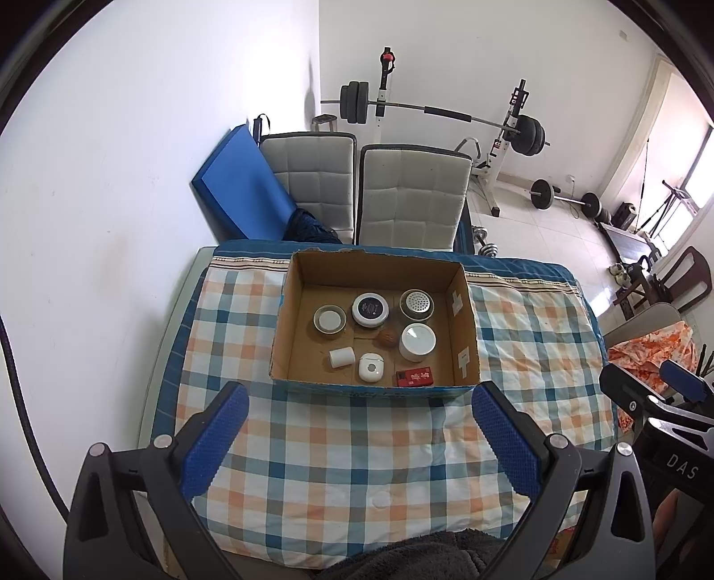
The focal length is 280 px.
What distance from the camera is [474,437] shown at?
1.464ft

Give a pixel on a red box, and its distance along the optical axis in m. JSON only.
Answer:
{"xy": [415, 377], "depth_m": 0.495}

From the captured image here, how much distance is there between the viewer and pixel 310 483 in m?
0.40

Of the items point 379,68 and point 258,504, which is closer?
point 258,504

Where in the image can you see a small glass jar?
(329,319)

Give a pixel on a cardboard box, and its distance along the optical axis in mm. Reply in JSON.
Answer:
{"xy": [464, 321], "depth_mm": 496}

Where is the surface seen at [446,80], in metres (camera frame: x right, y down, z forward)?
(0.658, -1.667, 1.472)

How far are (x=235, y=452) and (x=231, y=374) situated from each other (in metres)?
0.16

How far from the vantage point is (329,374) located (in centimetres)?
50.3

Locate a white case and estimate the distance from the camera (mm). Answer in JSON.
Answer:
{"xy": [371, 367], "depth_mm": 496}

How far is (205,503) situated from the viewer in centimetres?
34.7

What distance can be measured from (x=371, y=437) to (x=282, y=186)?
95.4 cm

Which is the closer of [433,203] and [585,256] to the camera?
[433,203]

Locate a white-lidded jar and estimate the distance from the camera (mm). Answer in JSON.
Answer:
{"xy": [417, 340], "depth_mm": 508}

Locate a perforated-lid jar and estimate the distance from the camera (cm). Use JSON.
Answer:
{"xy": [416, 304], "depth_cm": 52.6}

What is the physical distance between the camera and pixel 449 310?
0.57m

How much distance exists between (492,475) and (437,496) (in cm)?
11.6

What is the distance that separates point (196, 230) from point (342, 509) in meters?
0.77

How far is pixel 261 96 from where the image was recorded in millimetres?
845

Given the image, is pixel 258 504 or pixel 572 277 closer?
pixel 258 504

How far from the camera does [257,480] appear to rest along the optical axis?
391 millimetres

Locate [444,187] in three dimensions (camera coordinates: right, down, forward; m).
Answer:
(0.307, -0.414, 0.889)

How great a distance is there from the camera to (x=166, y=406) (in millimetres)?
437
